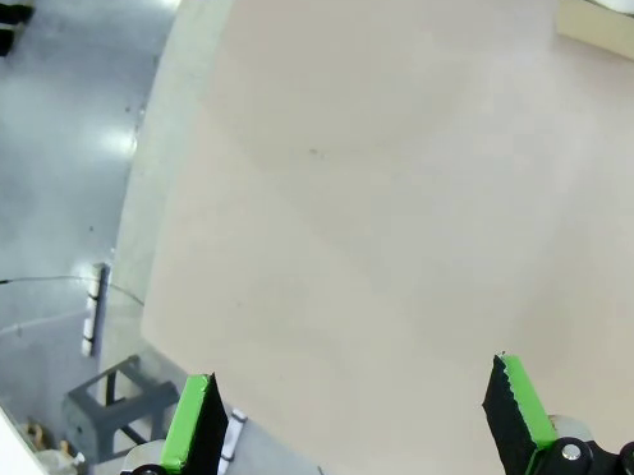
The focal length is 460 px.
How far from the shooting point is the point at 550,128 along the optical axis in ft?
1.15

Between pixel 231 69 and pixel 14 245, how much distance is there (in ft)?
9.03

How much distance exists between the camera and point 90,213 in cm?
208.8

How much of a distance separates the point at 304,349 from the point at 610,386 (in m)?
0.31

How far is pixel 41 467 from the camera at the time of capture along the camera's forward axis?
89.8 cm

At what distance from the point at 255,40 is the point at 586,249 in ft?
1.30

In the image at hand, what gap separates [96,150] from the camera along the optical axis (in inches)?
79.77

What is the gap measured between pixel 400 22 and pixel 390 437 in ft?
1.35

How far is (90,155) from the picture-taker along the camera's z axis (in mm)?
2059

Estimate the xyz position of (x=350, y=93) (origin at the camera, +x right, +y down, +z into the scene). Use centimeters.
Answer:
(3.2, -13.9, 43.4)

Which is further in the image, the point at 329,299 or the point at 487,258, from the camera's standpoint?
the point at 329,299

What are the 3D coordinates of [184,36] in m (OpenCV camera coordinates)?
(-0.537, -0.820, 1.717)

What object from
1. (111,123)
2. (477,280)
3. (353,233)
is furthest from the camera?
(111,123)

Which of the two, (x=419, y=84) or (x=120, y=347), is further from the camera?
(x=120, y=347)

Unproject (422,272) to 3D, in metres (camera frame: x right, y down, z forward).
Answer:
(0.096, 0.032, 0.416)

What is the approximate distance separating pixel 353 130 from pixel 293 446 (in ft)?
1.17

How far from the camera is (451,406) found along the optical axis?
0.41m

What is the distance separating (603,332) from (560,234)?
95 millimetres

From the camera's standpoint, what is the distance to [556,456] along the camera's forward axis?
3.25 inches

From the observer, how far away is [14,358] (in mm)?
2726

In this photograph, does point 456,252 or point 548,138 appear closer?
point 548,138

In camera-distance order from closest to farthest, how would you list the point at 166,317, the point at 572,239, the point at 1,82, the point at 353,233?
the point at 572,239
the point at 353,233
the point at 166,317
the point at 1,82

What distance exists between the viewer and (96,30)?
1985mm
